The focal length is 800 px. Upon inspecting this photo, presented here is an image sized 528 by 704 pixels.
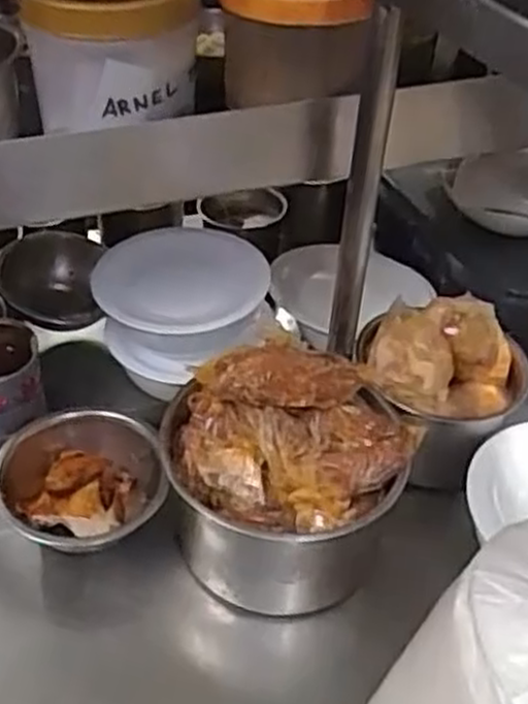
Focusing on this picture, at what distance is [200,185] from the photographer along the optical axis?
66.0cm

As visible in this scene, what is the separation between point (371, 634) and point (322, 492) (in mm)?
124

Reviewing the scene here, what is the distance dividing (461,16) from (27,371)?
0.538 meters

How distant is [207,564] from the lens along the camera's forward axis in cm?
67.1

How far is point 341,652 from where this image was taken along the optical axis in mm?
678

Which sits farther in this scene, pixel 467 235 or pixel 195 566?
pixel 467 235

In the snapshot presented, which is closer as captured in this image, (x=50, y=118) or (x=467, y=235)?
(x=50, y=118)

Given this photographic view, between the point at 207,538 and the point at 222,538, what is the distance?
0.071ft

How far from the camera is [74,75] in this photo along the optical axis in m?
0.584

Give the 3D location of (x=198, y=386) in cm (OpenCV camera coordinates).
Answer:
(-5.8, 2.9, 70.1)

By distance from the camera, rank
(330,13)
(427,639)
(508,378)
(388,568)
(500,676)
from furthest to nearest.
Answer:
1. (388,568)
2. (508,378)
3. (330,13)
4. (427,639)
5. (500,676)

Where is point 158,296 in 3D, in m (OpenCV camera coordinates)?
(-0.113, -0.059, 0.843)

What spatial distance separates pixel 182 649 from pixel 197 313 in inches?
12.39

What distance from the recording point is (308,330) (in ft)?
2.960

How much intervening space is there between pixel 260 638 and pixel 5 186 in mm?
423

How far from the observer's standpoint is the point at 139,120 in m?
0.611

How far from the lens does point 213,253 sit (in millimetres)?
895

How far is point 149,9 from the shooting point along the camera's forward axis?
0.556 m

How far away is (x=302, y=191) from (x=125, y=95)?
54.4 centimetres

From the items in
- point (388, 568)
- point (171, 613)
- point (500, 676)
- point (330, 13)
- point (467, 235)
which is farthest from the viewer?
point (467, 235)

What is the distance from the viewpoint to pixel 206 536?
645mm

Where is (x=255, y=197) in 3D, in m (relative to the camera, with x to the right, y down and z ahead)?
(-0.014, -0.217, 1.116)

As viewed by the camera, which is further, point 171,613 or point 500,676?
point 171,613
